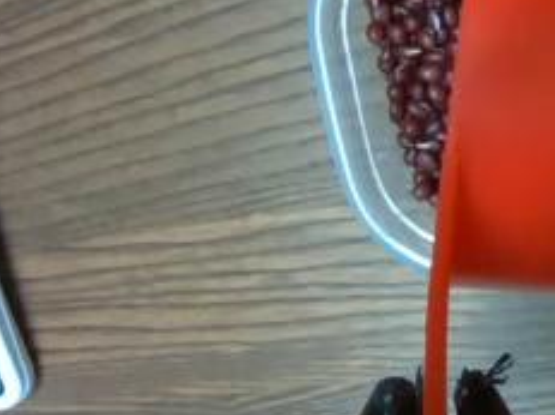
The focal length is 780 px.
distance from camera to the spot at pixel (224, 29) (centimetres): 31
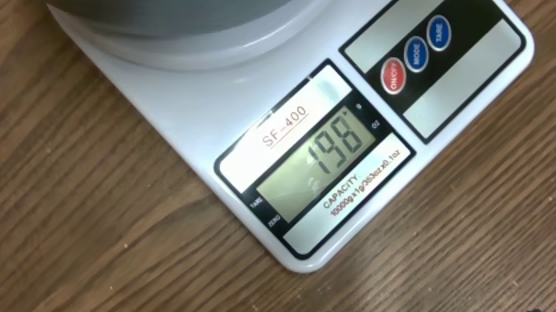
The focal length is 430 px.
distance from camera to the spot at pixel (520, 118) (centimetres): 20
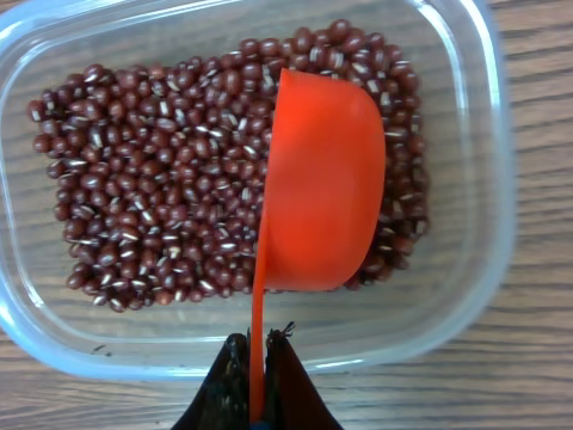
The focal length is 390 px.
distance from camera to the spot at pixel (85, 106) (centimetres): 13
